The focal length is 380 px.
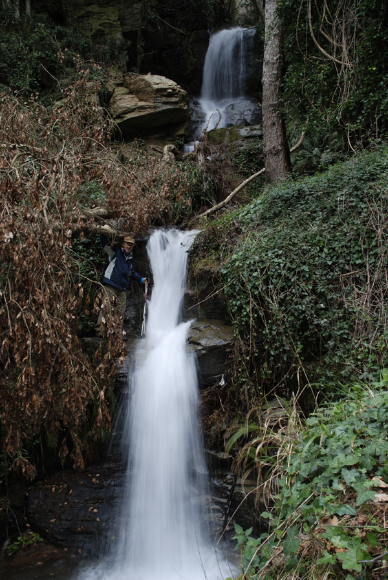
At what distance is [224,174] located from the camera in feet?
32.5

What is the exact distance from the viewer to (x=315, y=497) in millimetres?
2576

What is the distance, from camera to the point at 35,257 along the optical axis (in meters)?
3.87

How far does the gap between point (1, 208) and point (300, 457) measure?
143 inches

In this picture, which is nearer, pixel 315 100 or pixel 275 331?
pixel 275 331

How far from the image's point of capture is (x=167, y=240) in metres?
7.62

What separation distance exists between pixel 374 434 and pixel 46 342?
3.05 m

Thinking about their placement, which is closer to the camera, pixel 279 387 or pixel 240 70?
pixel 279 387

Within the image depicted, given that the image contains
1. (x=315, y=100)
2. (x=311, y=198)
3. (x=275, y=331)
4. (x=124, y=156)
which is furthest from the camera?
(x=124, y=156)

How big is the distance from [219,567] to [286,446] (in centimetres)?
161

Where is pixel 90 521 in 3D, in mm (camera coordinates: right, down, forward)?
(-1258, 2802, 4629)

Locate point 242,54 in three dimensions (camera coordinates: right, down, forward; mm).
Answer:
(1957, -9549, 15516)

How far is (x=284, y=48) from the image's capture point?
812 cm

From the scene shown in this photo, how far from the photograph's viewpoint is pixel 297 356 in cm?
461

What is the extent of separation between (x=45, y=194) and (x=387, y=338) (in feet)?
13.6

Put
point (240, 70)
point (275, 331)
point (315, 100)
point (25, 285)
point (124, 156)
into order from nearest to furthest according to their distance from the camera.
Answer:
point (25, 285), point (275, 331), point (315, 100), point (124, 156), point (240, 70)

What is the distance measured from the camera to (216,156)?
10.3m

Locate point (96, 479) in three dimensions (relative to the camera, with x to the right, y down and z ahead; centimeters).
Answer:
(-127, 247, 497)

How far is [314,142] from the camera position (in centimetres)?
907

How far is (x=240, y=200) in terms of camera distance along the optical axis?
9.47 metres

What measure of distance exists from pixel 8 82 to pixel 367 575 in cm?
1410

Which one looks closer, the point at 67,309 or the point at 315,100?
the point at 67,309

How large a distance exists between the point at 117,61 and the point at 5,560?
14.5 m
